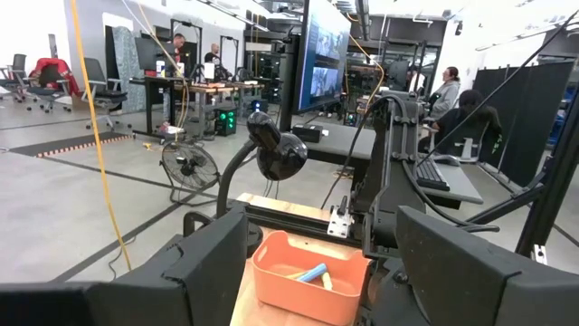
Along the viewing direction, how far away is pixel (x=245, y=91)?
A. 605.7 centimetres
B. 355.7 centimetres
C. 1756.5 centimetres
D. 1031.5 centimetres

A. 605.7 centimetres

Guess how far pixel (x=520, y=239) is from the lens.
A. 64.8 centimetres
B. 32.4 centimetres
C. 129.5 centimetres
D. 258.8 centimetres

A. 64.8 centimetres

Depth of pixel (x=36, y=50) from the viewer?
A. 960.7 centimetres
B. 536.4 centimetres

B. 536.4 centimetres

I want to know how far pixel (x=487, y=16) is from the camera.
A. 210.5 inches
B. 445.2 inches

A. 210.5 inches

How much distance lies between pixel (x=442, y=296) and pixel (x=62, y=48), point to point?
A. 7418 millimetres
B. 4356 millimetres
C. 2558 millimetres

A. 7418 millimetres

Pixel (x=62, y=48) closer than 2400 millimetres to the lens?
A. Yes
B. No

B. No

